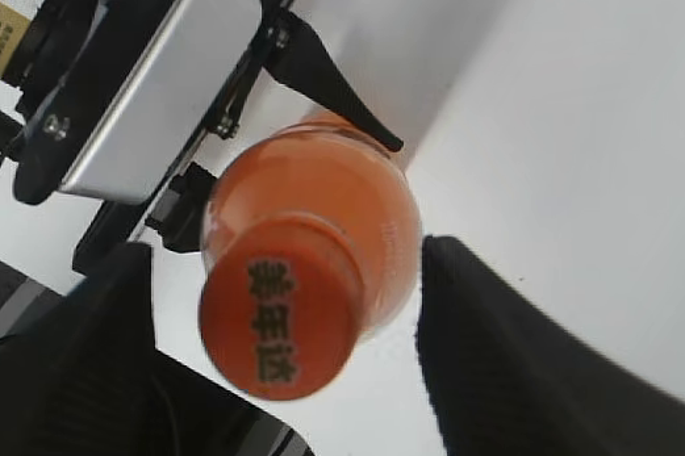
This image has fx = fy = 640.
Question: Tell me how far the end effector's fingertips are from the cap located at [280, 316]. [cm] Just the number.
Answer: 1.0

